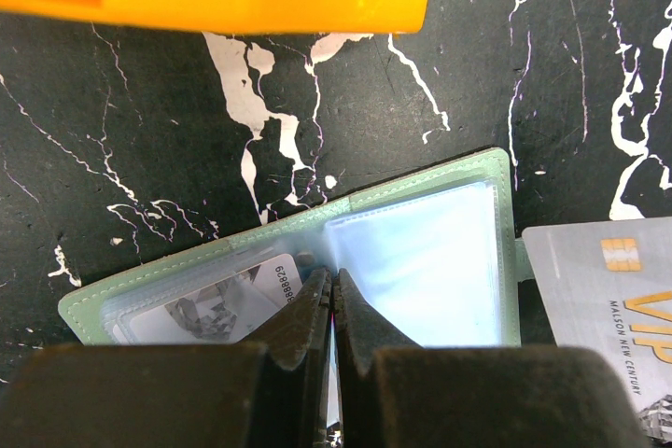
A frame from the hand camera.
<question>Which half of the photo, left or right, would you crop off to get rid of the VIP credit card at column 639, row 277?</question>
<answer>right</answer>
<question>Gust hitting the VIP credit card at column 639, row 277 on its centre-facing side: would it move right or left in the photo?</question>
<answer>right</answer>
